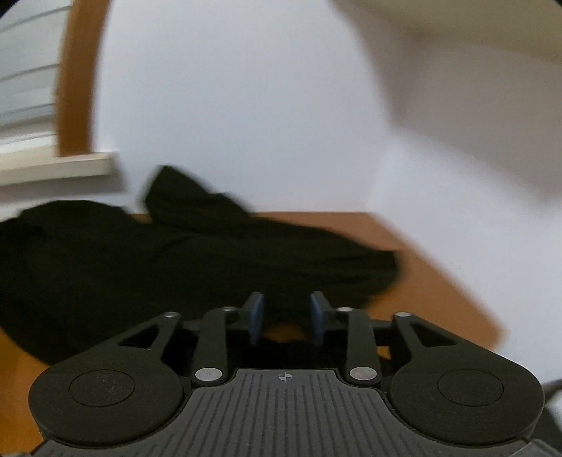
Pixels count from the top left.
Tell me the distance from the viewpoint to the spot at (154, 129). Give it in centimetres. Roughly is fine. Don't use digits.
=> Forty-one centimetres.
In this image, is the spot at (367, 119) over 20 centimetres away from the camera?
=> Yes.
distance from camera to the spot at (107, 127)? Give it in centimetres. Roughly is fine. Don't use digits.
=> Thirty-six centimetres.
